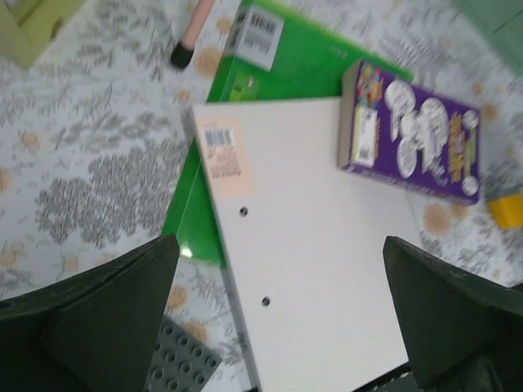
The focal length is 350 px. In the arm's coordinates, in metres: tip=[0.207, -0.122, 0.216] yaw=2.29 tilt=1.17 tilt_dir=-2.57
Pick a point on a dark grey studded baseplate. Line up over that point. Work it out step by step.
Dark grey studded baseplate: at (185, 363)
Spot straight below the gripper: (211, 273)
Error right in the image ≈ -0.020 m
Error up in the image ≈ -0.078 m
Image right, in the arm's axes = (cos(yaw), sin(yaw)) = (cos(2.29), sin(2.29)) = (-0.659, 0.752)
Image up, in the arm's axes = (-sin(yaw), cos(yaw)) = (-0.752, -0.659)
Move = error right * image right + error up * image up = -0.020 * (-0.659, 0.752) + (-0.078) * (-0.752, -0.659) = (0.072, 0.036) m
Goal = tip + move = (0.207, -0.122) + (0.072, 0.036) = (0.279, -0.086) m
Distance to move = sqrt(0.072^2 + 0.036^2) = 0.080 m
Already lined up (within 0.02 m)? 0.080 >= 0.02, so no
